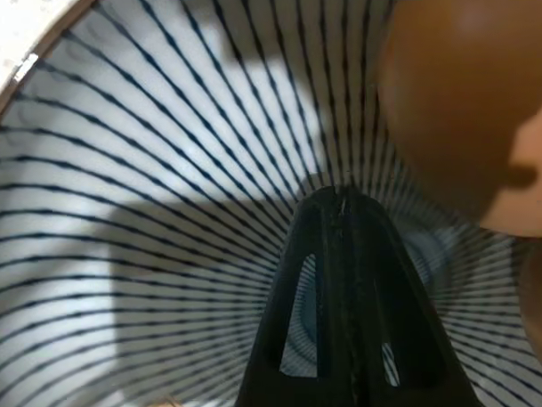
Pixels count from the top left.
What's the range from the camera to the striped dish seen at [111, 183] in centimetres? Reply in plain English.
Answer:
Roughly 12.4 cm.
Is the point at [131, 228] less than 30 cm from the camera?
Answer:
Yes.
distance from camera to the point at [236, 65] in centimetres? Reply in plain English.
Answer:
Looks like 12.1 cm.
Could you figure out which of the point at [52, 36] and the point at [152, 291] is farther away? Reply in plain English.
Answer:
The point at [152, 291] is further away.
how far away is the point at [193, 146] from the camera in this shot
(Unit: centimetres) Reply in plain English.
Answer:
Around 12.6 cm.
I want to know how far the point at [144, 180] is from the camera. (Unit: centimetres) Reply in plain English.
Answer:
Looks like 12.5 cm.
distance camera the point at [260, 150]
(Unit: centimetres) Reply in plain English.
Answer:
The point at [260, 150] sits about 12.9 cm away.
